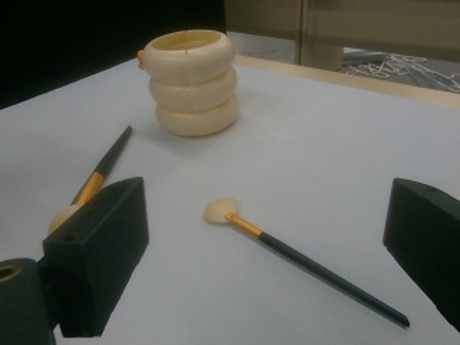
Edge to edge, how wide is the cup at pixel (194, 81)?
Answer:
It's about 0.095 m across.
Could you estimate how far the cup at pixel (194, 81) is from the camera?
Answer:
About 0.322 m.
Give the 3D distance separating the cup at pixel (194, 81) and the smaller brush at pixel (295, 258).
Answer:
About 0.203 m.
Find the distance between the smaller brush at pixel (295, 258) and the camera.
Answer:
Roughly 0.220 m from the viewpoint.
